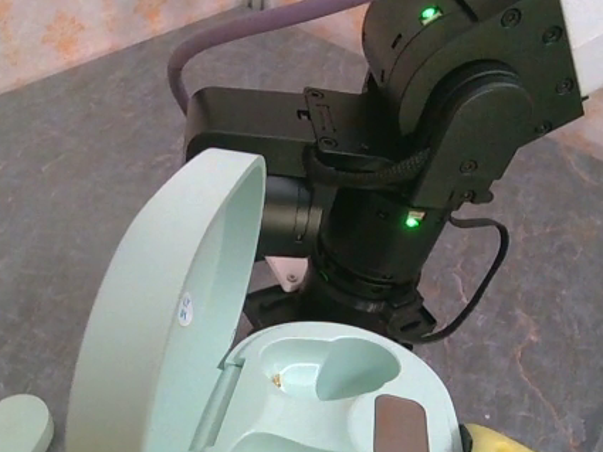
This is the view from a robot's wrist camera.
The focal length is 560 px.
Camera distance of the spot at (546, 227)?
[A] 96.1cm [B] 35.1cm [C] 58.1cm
C
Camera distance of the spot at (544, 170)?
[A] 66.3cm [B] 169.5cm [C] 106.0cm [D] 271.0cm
A
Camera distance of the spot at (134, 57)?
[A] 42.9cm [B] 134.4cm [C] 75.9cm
C
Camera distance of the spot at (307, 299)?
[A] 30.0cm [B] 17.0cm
A
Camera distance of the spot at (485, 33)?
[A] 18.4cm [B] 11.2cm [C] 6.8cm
A
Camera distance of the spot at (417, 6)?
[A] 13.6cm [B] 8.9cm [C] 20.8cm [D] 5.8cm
C
